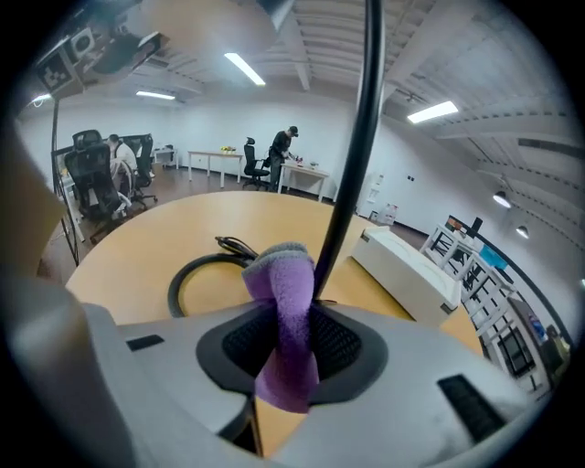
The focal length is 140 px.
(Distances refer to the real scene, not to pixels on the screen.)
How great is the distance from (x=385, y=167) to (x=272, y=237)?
375.5cm

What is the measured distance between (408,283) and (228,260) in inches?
13.23

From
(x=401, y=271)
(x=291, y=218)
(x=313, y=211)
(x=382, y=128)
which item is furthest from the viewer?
(x=382, y=128)

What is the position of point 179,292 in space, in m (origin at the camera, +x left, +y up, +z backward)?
(0.176, -0.097, -0.166)

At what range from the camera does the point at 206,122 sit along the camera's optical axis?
3101mm

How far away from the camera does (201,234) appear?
0.29m

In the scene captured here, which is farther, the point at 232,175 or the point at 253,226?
the point at 232,175

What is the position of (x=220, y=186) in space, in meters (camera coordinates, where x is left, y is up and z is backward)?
(1.689, 1.014, -2.921)

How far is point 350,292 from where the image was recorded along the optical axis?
0.739 feet

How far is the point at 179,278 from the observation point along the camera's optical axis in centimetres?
17.6

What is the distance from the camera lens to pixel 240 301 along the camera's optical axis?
0.18m

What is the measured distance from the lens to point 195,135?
10.964 feet

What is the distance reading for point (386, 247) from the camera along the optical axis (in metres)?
0.24

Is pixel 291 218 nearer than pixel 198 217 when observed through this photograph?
No

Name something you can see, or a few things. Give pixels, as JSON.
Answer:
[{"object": "purple cloth", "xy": [285, 311]}]

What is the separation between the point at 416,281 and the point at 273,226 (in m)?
0.36

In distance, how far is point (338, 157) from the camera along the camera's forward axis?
120.49 inches

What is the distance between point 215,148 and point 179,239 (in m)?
4.59
